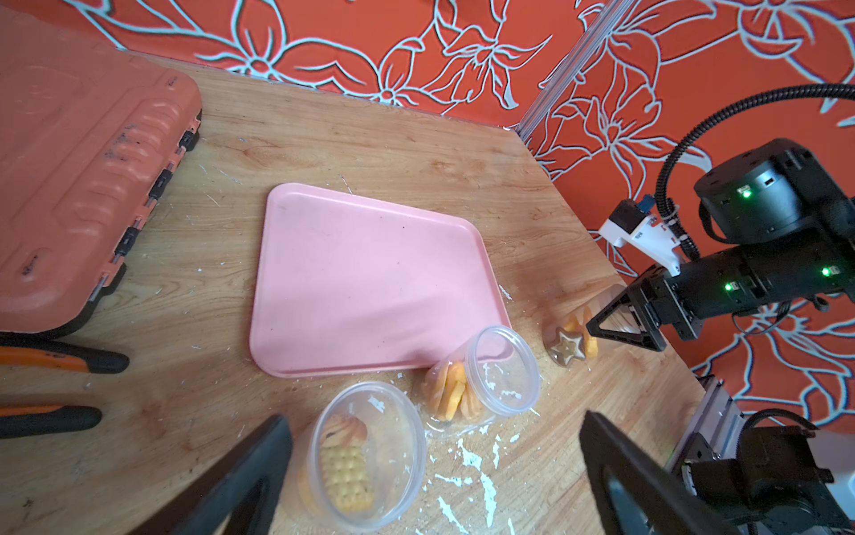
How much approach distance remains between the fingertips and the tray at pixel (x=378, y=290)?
0.240 meters.

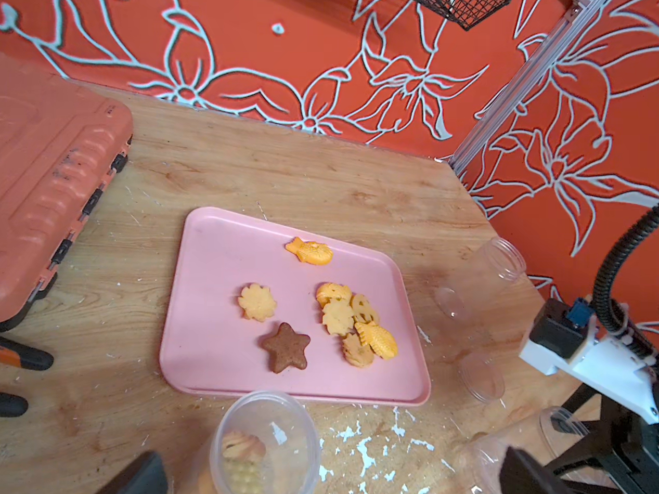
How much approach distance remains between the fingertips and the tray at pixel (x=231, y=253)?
0.323 meters.

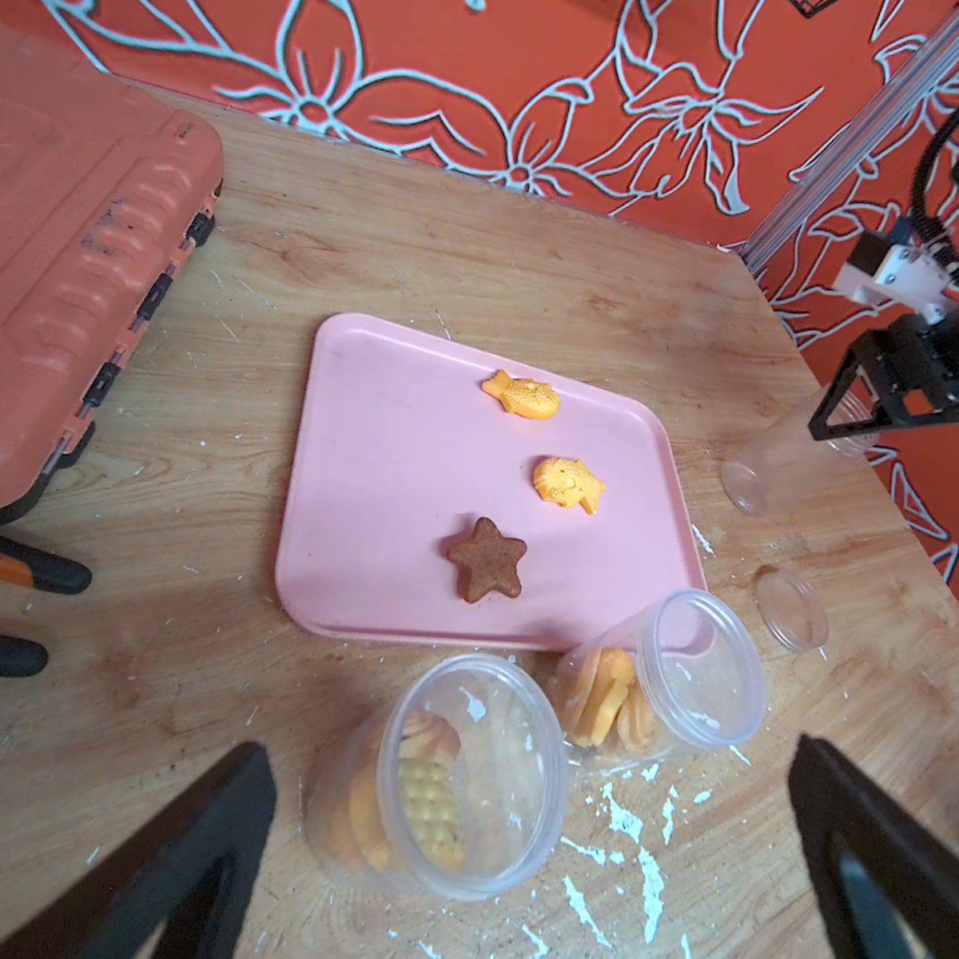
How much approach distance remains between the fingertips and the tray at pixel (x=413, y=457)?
0.265 meters.

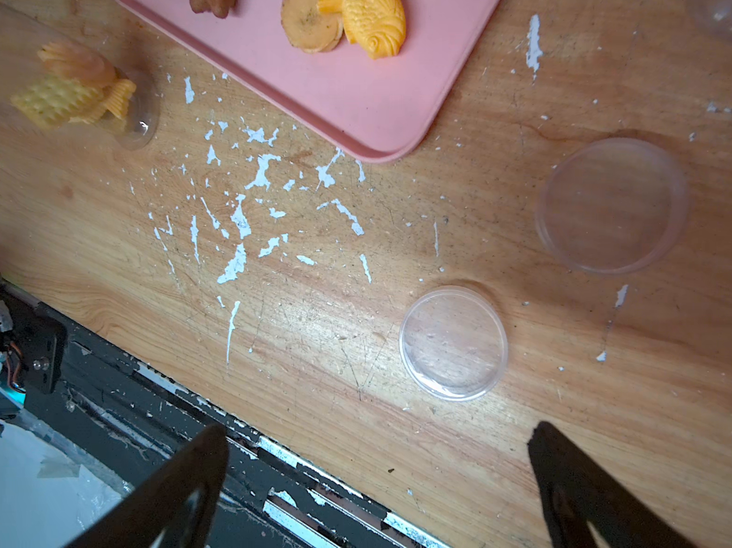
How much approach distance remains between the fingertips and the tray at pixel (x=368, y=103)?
0.165 meters.

